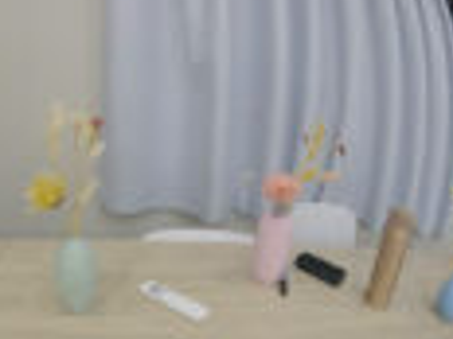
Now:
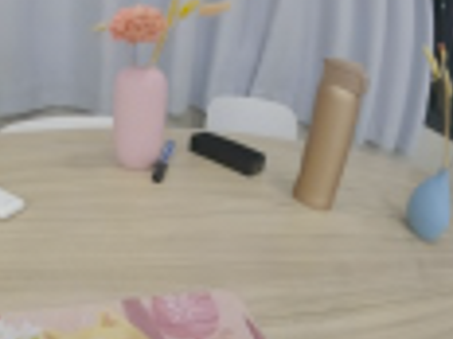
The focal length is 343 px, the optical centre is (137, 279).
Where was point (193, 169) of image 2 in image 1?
[302, 284]
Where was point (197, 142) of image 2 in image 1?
[301, 261]
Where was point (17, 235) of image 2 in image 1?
[212, 333]
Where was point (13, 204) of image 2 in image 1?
[202, 311]
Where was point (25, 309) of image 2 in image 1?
out of view
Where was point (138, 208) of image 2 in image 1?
[278, 315]
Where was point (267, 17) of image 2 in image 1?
[334, 129]
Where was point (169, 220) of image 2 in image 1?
[298, 324]
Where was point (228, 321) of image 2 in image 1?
out of view
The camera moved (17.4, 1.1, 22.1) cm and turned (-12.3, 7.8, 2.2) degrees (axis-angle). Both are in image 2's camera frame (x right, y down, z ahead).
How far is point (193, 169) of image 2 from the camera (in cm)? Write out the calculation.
Match in image 1: (302, 284)
Lens distortion: too large to triangulate
Estimated depth ≈ 49.3 cm
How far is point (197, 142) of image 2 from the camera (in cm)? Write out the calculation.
Match in image 1: (301, 261)
Lens distortion: too large to triangulate
Estimated depth ≈ 52.8 cm
